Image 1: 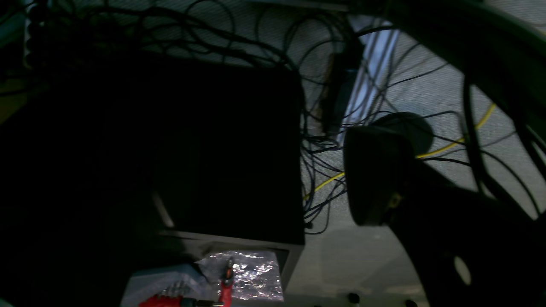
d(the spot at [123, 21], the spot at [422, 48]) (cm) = 73.4
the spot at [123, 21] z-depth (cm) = 53.2
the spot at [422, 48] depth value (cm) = 59.0
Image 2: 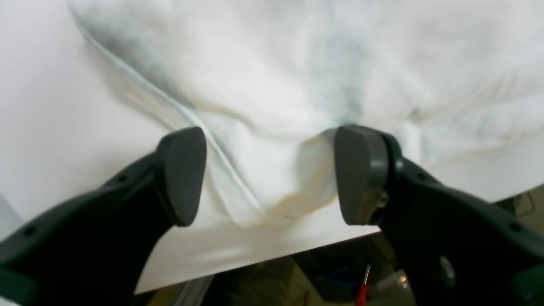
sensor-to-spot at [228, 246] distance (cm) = 20.2
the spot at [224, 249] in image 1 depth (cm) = 26.2
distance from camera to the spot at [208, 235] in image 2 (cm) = 19.9
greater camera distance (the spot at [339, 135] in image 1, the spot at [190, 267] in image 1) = spot at [339, 135] in image 1
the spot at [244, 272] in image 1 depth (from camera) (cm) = 28.8
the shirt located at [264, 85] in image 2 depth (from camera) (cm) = 12.6
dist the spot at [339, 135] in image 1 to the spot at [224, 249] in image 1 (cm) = 52.7
